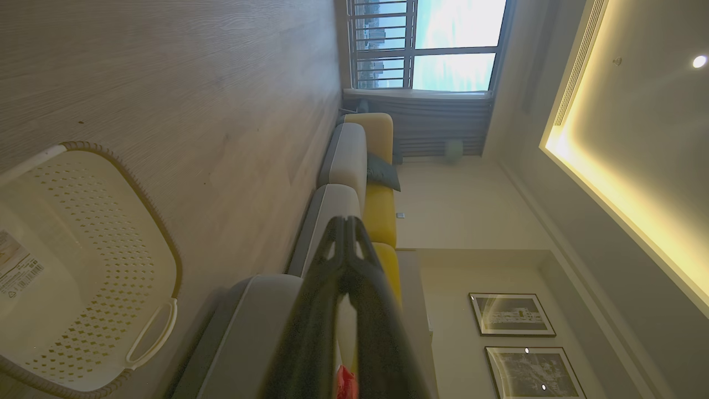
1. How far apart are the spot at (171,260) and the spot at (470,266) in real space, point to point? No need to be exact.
about 10 ft
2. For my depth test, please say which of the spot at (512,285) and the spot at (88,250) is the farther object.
the spot at (512,285)
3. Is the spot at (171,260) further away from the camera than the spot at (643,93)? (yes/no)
no
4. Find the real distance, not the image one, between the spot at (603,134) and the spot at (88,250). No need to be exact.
about 13 ft
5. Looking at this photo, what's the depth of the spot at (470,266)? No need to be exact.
about 9 ft
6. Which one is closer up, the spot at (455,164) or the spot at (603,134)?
the spot at (603,134)
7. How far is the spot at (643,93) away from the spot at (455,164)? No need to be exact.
about 7 ft
